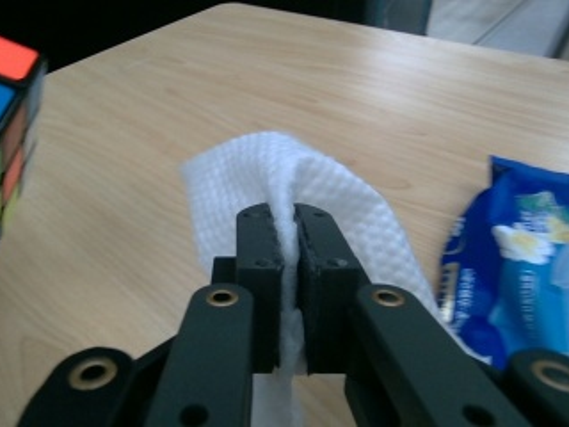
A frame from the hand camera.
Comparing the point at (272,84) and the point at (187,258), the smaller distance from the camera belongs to the point at (187,258).
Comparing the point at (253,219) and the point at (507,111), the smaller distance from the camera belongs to the point at (253,219).
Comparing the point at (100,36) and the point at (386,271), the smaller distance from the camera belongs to the point at (386,271).
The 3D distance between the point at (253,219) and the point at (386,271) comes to 47 mm.
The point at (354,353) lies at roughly 72 mm from the camera.
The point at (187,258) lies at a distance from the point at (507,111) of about 279 mm.
